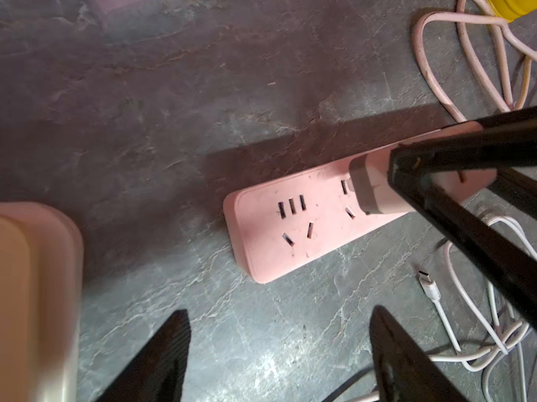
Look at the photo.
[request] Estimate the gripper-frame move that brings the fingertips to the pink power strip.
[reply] right 0 inches, then up 0 inches, then forward 2 inches
